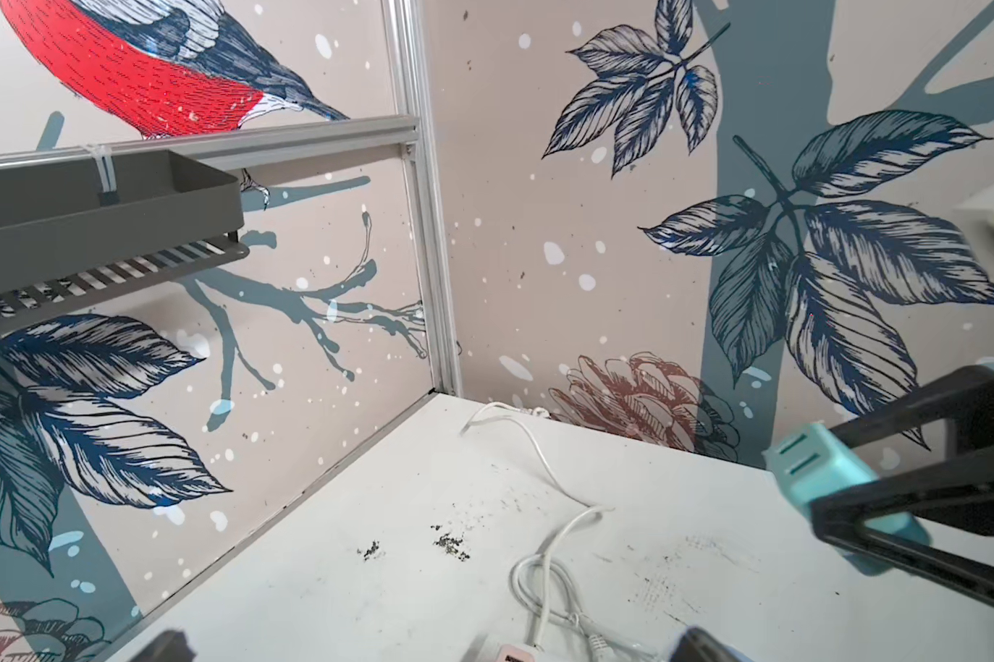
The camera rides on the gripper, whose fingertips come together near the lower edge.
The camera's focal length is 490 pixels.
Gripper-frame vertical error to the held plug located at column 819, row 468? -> Down: 2.8 cm
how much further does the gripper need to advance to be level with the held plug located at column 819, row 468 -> ~9.0 cm
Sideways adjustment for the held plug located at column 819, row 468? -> Right: 15.4 cm
